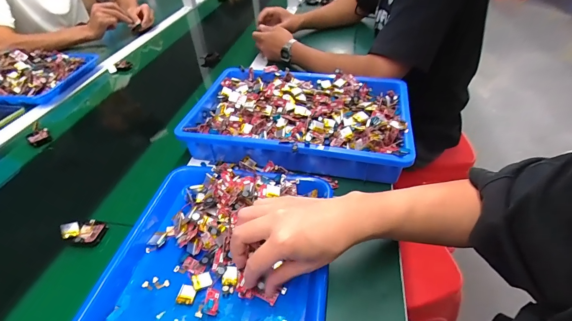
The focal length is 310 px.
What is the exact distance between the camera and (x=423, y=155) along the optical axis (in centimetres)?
84.8

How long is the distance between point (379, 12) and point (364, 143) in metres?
0.472

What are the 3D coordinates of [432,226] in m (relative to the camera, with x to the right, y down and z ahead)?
(0.169, 0.076, 0.360)

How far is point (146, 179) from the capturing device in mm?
1214

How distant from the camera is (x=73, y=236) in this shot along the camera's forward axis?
422 millimetres

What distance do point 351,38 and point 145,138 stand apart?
91.4cm

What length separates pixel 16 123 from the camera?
25.51 inches

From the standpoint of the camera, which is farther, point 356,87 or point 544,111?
point 544,111

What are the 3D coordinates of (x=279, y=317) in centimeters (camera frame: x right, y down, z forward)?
(-0.7, 16.8, 33.5)

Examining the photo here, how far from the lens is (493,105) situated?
166.8 centimetres

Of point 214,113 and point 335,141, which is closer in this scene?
point 335,141

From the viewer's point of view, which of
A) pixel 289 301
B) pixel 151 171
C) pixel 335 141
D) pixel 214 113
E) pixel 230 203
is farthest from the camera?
pixel 151 171

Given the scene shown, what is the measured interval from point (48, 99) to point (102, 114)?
592 mm

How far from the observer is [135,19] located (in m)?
1.015

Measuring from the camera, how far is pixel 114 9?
3.076 ft

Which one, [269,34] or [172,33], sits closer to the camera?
[269,34]

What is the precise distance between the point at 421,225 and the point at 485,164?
143.5 centimetres

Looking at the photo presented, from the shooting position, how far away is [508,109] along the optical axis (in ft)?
5.462

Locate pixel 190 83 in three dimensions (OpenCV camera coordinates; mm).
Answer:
(-450, -362, 1473)

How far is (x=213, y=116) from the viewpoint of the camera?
0.577 metres

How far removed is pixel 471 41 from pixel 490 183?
51.0cm

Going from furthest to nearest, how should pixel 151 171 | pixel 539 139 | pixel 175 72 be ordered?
pixel 539 139 → pixel 175 72 → pixel 151 171

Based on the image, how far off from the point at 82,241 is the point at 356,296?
1.188ft
